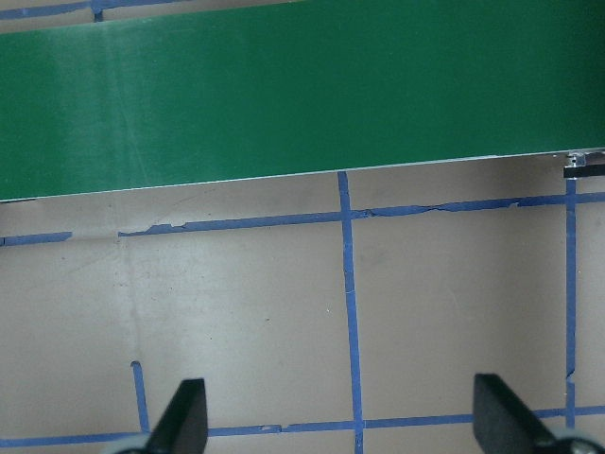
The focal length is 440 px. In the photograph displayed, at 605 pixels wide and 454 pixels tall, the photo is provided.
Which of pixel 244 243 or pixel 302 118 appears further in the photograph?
pixel 244 243

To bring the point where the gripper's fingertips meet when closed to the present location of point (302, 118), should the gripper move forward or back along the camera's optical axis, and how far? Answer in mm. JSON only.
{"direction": "forward", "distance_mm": 233}

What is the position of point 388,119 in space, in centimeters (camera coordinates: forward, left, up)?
(38.9, -7.4, 9.5)

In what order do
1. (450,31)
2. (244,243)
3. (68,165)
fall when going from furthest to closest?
(244,243)
(68,165)
(450,31)

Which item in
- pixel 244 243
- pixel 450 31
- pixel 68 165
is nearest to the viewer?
pixel 450 31

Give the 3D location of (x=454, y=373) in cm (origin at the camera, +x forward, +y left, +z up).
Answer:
(49.0, -16.7, -16.3)

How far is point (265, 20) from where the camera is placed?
1.270 ft

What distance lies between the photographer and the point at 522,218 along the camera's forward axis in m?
0.467

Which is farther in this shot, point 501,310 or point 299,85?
point 501,310

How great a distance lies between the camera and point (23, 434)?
1.688 feet

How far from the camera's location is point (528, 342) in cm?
48.3

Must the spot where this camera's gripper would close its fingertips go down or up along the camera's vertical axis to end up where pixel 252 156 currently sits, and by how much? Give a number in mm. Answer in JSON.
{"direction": "up", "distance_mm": 121}

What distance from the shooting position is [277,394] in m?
0.499

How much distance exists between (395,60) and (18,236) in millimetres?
439

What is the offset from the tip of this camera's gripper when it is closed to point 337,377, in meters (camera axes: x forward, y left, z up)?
(0.335, -0.025, -0.112)

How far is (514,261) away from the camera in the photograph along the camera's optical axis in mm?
473

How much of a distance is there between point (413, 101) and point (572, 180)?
208mm

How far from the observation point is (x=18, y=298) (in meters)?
0.495

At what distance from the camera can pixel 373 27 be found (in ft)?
1.257

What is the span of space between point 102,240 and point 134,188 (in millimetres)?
115

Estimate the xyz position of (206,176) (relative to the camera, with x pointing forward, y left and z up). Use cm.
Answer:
(40.1, 8.9, 4.6)

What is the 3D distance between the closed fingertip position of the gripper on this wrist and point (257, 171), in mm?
267

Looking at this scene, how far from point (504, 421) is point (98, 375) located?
1.617 ft

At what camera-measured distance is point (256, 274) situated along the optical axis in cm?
48.3

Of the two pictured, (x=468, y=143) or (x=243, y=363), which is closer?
(x=468, y=143)

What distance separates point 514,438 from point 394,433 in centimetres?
42.7

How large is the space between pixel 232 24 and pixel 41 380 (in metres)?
0.446
